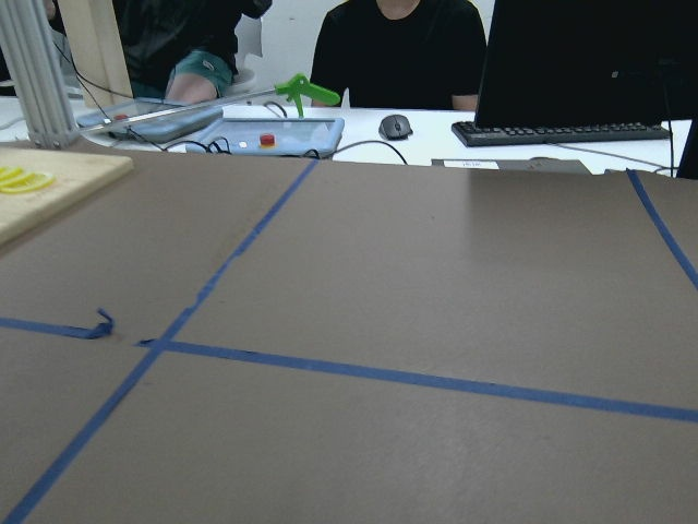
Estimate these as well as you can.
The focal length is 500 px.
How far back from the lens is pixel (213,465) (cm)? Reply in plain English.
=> Roughly 28 cm.
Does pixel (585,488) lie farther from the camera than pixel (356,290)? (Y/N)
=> N
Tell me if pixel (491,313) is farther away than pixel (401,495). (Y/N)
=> Y
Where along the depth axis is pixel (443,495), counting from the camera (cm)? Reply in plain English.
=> Roughly 26 cm.
